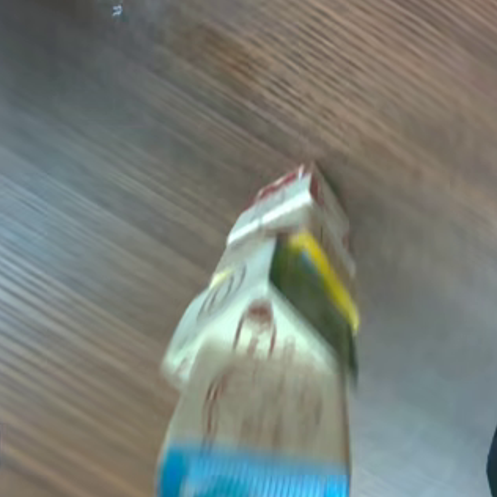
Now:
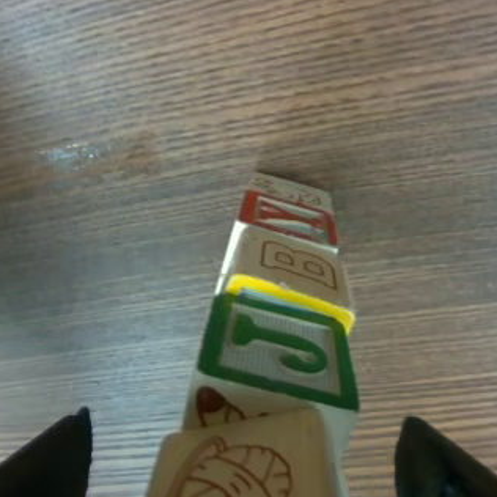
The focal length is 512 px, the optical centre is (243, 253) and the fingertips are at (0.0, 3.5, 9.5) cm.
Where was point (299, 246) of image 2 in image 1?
[337, 248]
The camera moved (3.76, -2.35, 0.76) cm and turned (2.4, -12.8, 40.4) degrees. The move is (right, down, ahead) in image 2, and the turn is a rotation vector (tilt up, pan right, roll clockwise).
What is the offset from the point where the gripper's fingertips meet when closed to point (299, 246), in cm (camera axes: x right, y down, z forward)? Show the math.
In image 1: (337, 248)
Lens distortion: small
With the camera's turn undone = (337, 248) rotated by (-2.4, 12.8, -40.4) degrees = (432, 164)
Parallax in x = 432 - 299 = 133 px
Pixels from centre = 432 - 243 = 189 px
Depth = (focal length * move right - pixels from centre * move ahead) / parallax = (512 * 3.76 - 189 * 0.76) / 133 = (1925.12 - 143.64) / 133 = 1781.48 / 133 = 13.4 cm
Right of the camera = (x - centre x) * depth / focal length = (299 - 243) * 13.4 / 512 = 1.5 cm
Down from the camera = (y - centre y) * depth / focal length = (246 - 253) * 13.4 / 512 = -0.2 cm
From the fingertips = (right, down, depth) - fingertips = (1.5, -0.2, 13.4) - (0.0, 3.5, 9.5) = (1.5, -3.7, 3.9) cm
Would the fingertips close on that exact spot? no
